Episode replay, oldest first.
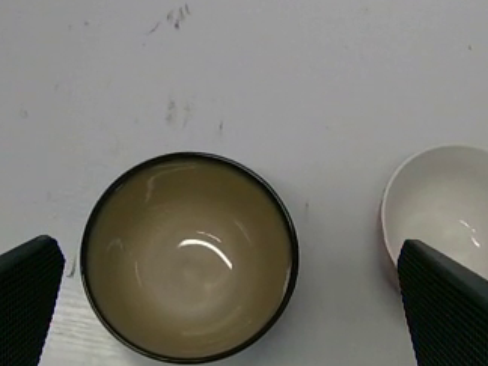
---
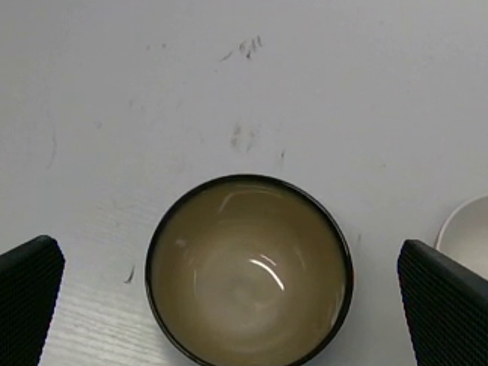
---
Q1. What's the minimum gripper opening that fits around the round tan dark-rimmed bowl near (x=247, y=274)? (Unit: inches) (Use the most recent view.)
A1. 4.8

